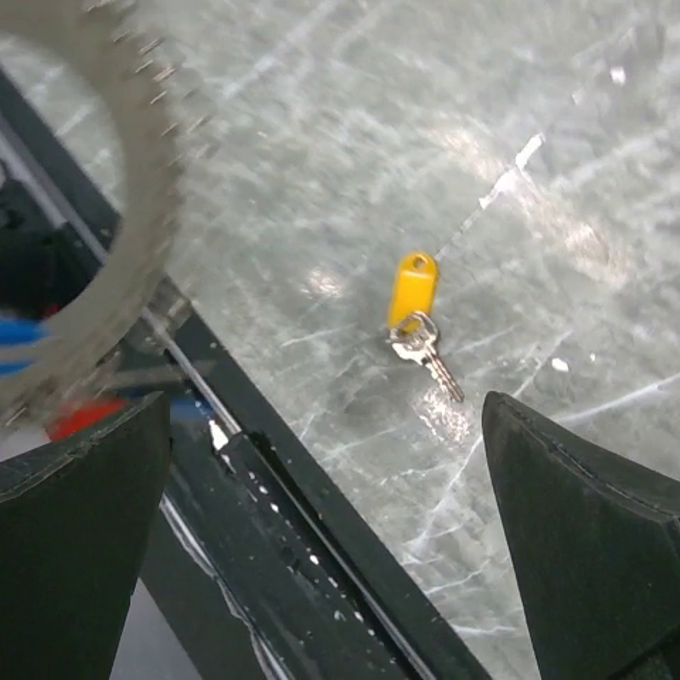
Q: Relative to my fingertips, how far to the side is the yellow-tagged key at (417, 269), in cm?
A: Right 4.3 centimeters.
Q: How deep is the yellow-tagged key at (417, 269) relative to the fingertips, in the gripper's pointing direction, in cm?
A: 14.0 centimeters.
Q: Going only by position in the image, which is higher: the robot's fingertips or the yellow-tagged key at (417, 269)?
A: The yellow-tagged key at (417, 269).
